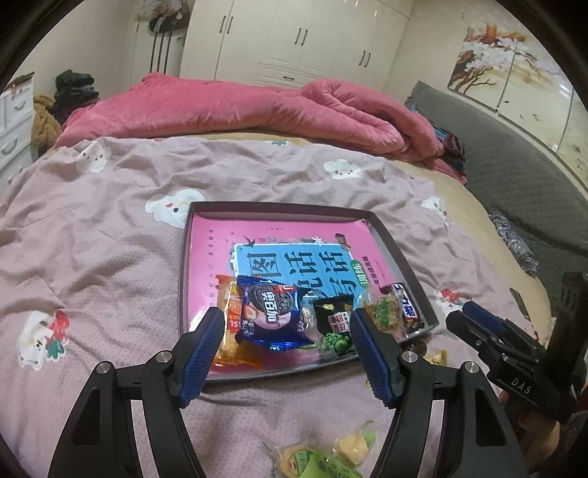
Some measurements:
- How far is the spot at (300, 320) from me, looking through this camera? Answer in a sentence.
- The range from the camera to the spot at (300, 320) is 18.5 cm.
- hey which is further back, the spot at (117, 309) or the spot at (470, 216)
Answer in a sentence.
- In terms of distance to the camera, between the spot at (117, 309) and the spot at (470, 216) the larger belongs to the spot at (470, 216).
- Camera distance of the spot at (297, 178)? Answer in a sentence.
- The spot at (297, 178) sits 41.8 cm from the camera.
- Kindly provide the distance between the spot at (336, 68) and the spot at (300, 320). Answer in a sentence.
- The real-world distance between the spot at (336, 68) and the spot at (300, 320) is approximately 280.9 cm.
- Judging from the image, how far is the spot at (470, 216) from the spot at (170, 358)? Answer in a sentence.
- Taking depth into account, the spot at (470, 216) and the spot at (170, 358) are 103.5 cm apart.
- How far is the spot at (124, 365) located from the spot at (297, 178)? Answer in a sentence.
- The direct distance between the spot at (124, 365) and the spot at (297, 178) works out to 39.9 cm.
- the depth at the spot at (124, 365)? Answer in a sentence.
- From the look of it, the spot at (124, 365) is 14.1 cm from the camera.
